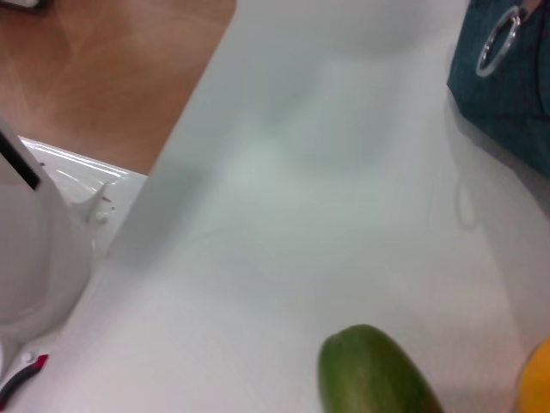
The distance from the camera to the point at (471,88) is 9.3 inches.
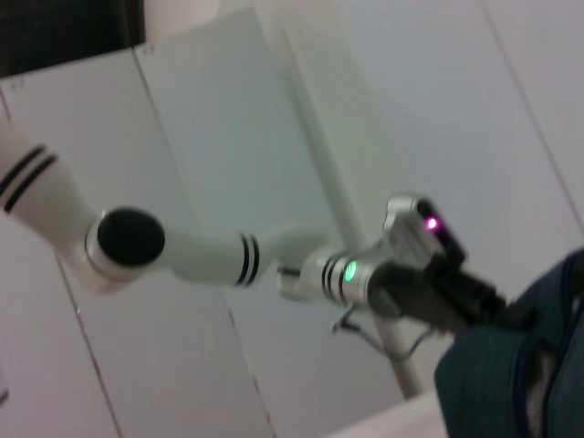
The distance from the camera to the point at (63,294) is 58.5 inches.
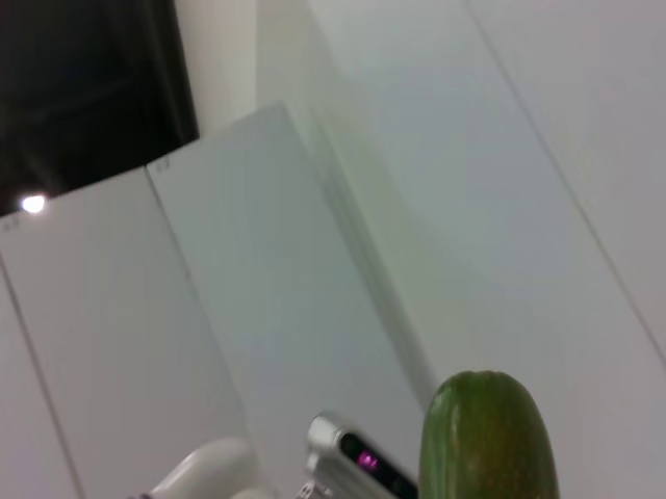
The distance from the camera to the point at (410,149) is 35.0 inches.
